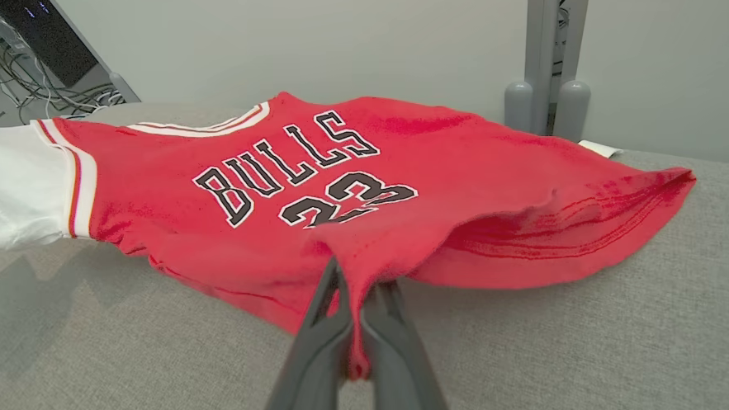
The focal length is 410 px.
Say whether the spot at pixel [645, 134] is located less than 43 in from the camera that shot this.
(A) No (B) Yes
(B) Yes
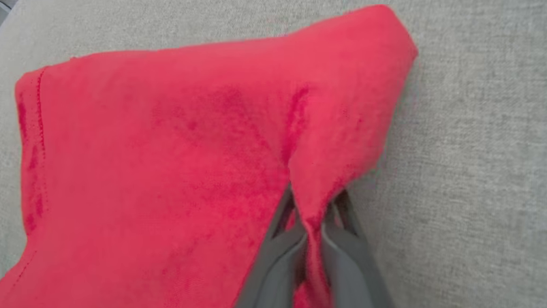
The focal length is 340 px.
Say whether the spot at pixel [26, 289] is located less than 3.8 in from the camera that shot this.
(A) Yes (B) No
(B) No
